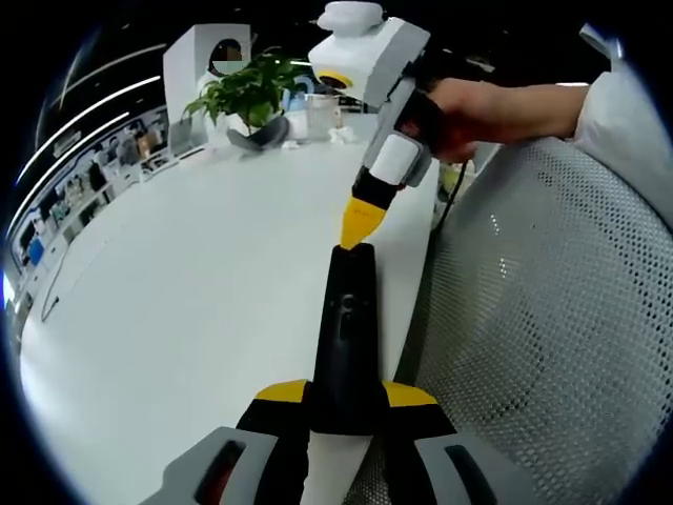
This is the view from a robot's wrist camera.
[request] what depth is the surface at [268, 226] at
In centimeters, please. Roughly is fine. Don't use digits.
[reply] twenty-four centimetres
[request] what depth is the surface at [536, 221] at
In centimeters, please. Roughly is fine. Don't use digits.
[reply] ten centimetres
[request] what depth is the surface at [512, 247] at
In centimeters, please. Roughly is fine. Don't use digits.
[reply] twelve centimetres
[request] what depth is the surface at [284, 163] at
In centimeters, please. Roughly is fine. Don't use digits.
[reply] forty-one centimetres
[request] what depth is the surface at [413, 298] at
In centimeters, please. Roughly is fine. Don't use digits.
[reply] seventeen centimetres
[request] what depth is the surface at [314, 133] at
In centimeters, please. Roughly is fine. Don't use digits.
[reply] fifty-two centimetres
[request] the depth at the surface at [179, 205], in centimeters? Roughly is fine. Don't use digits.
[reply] thirty-one centimetres
